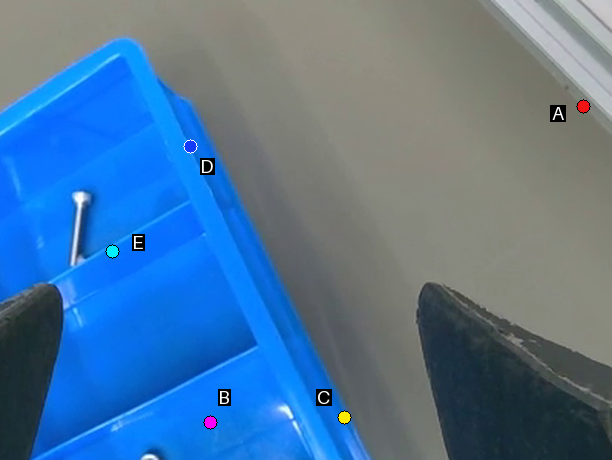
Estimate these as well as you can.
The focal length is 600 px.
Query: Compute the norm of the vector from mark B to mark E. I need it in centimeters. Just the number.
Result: 11.5
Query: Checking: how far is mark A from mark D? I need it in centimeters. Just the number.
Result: 21.3
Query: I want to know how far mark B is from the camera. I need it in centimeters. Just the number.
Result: 34.6
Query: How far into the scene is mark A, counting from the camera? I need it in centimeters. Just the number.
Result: 33.7
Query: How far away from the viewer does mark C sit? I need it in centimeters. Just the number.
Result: 32.7
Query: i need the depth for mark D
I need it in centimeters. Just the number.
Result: 29.6
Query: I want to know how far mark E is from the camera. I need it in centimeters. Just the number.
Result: 32.0
